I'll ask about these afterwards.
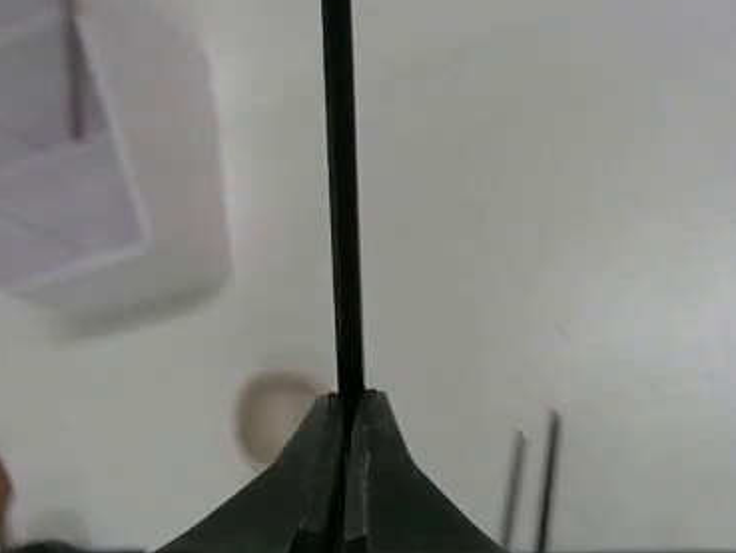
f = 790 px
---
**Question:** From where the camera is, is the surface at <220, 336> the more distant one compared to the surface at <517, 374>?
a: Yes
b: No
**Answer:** a: Yes

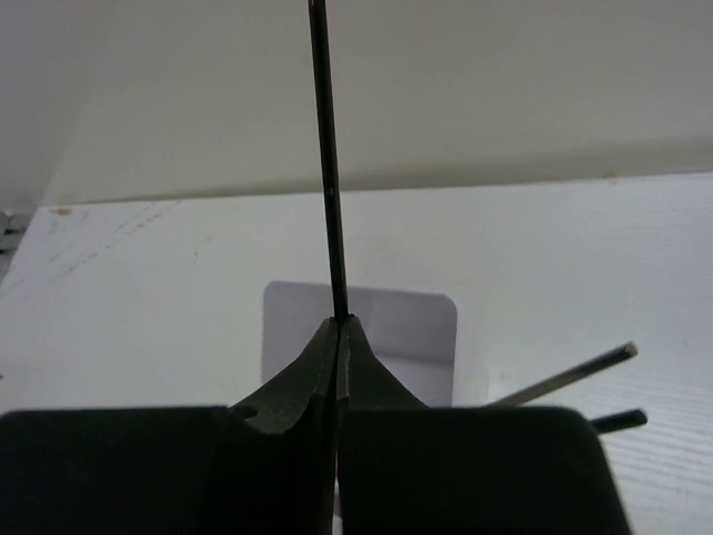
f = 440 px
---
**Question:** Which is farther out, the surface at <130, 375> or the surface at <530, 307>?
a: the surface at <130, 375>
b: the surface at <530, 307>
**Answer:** a: the surface at <130, 375>

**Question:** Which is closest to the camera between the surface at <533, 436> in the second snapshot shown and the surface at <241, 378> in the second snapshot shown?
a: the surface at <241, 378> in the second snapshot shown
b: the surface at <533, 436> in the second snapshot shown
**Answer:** b: the surface at <533, 436> in the second snapshot shown

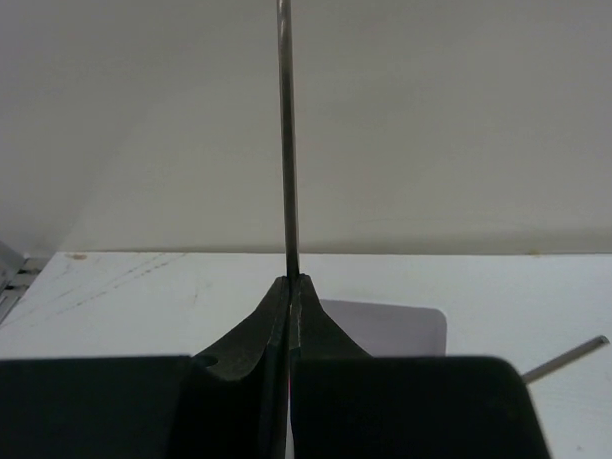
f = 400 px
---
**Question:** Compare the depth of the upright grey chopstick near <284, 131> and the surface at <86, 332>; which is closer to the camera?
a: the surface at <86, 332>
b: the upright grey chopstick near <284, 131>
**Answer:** b: the upright grey chopstick near <284, 131>

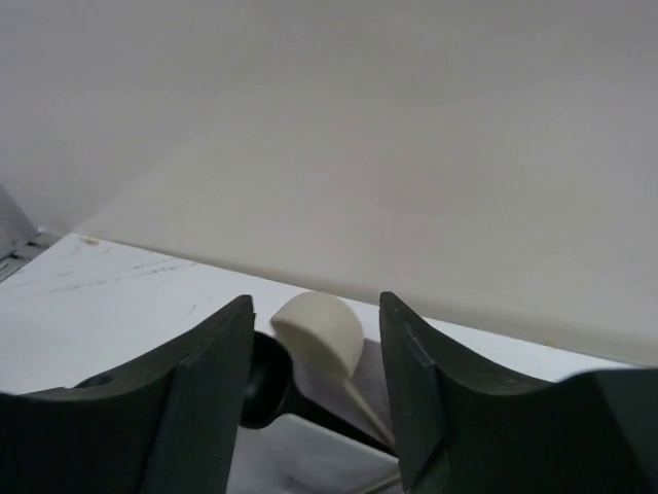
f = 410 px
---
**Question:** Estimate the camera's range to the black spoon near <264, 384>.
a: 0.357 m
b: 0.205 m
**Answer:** b: 0.205 m

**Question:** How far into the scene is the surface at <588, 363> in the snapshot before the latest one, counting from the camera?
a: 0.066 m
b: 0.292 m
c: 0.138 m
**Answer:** b: 0.292 m

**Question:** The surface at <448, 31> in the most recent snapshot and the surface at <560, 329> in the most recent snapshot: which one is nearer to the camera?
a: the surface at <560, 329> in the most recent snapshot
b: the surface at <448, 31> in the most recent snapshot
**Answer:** b: the surface at <448, 31> in the most recent snapshot

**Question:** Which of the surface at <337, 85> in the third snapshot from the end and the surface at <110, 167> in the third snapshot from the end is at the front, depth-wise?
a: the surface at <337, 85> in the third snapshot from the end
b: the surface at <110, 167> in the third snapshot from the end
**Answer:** a: the surface at <337, 85> in the third snapshot from the end

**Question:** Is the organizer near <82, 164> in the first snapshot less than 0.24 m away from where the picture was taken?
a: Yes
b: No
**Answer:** b: No

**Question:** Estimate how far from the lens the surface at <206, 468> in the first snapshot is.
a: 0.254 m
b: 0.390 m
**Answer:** b: 0.390 m

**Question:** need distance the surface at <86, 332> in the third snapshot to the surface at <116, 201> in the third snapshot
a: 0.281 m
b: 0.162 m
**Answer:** b: 0.162 m

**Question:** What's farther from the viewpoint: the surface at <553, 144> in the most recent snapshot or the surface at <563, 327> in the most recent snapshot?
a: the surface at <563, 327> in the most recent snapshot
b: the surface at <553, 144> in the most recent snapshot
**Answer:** a: the surface at <563, 327> in the most recent snapshot

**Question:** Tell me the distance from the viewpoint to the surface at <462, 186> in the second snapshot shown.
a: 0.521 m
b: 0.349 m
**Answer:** b: 0.349 m

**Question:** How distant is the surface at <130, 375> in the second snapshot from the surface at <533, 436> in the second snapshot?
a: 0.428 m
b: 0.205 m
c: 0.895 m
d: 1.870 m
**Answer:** a: 0.428 m

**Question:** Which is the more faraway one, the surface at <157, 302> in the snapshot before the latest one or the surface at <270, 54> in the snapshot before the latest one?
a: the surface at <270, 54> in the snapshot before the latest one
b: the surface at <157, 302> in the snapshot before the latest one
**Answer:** b: the surface at <157, 302> in the snapshot before the latest one

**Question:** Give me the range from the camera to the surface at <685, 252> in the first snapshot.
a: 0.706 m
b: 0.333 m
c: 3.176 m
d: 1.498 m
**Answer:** b: 0.333 m

